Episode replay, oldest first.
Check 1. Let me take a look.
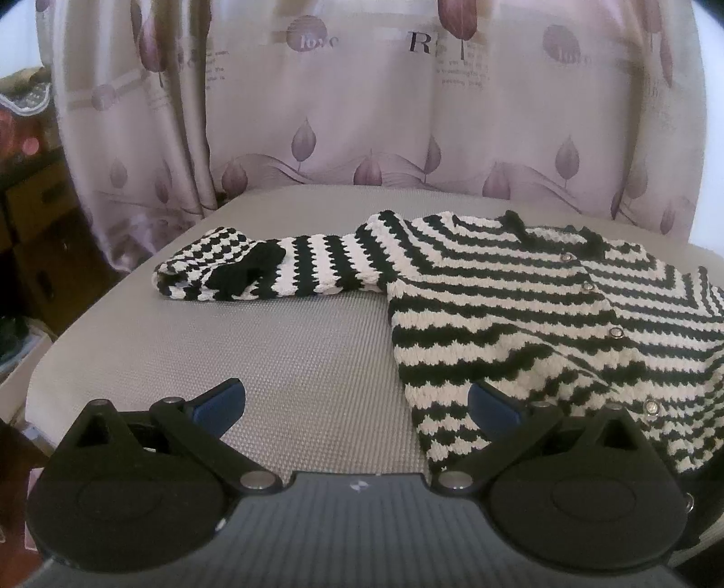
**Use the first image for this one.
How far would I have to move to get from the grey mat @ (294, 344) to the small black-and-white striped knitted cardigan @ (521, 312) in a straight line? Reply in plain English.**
That's roughly 19.6 cm.

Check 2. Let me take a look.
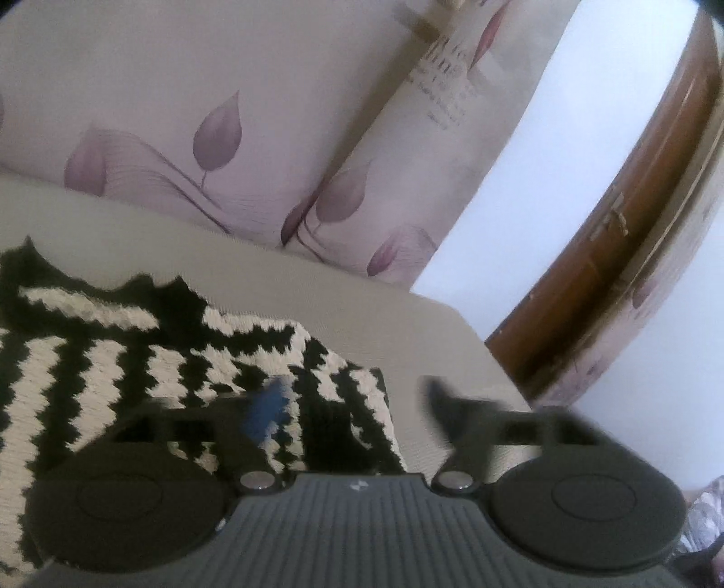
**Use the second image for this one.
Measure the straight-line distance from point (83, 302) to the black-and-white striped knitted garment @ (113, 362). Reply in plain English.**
Just about 5.5 cm.

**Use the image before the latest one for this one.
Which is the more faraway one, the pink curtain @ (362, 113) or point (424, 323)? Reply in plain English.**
The pink curtain @ (362, 113) is further.

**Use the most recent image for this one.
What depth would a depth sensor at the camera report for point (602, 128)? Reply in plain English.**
It's about 48.3 cm away.

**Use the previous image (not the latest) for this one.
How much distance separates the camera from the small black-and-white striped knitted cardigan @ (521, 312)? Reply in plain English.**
Around 27.2 cm.

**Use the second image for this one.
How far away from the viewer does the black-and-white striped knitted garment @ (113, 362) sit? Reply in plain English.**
It's 15.7 cm away.

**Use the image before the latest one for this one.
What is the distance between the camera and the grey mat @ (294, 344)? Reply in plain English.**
25.8 cm.

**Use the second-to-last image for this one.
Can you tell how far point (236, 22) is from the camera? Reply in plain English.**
The depth is 43.3 cm.

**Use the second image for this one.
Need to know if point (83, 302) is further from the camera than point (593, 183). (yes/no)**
no

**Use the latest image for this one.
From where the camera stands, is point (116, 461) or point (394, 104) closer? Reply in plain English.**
Point (116, 461) is the nearer one.

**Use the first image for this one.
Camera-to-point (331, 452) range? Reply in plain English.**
Roughly 17.9 cm.

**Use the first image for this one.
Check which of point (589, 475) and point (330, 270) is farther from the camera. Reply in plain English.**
Point (330, 270).

